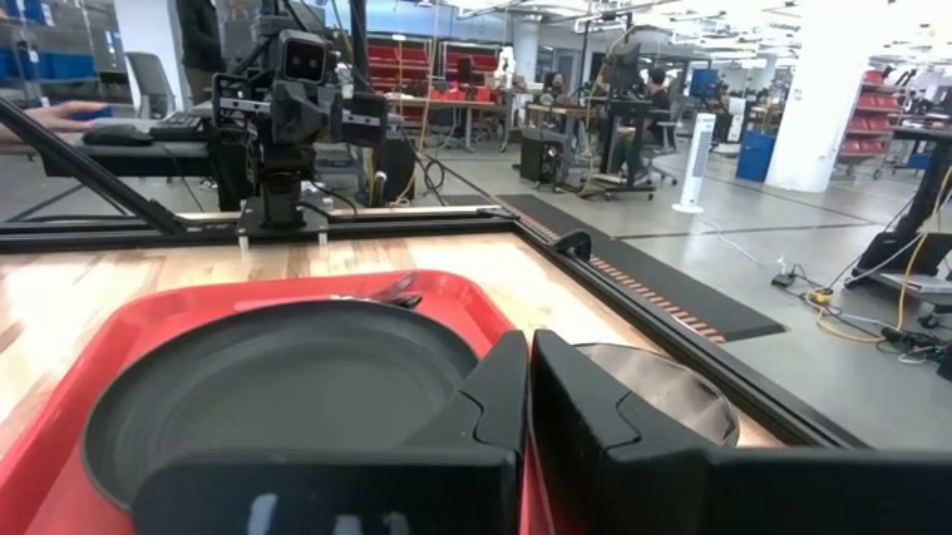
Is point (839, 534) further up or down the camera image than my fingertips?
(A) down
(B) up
A
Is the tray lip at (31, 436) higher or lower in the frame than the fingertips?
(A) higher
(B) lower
B
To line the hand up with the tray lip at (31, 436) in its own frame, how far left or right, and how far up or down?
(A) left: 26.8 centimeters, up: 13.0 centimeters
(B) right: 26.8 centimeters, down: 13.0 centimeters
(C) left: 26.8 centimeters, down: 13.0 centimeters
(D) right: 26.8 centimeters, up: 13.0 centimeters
C
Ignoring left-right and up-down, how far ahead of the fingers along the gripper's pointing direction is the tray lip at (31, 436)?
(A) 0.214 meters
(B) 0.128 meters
B
